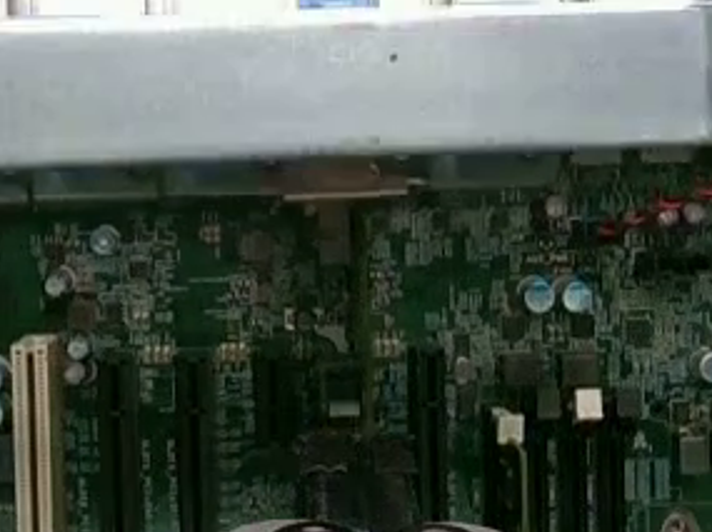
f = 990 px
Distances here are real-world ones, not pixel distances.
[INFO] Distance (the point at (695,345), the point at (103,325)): 16 centimetres
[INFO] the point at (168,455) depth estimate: 26 centimetres
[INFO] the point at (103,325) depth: 26 centimetres
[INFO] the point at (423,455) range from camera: 27 centimetres
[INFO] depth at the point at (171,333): 26 centimetres
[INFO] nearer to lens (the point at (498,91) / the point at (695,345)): the point at (498,91)
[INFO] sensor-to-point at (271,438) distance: 26 centimetres
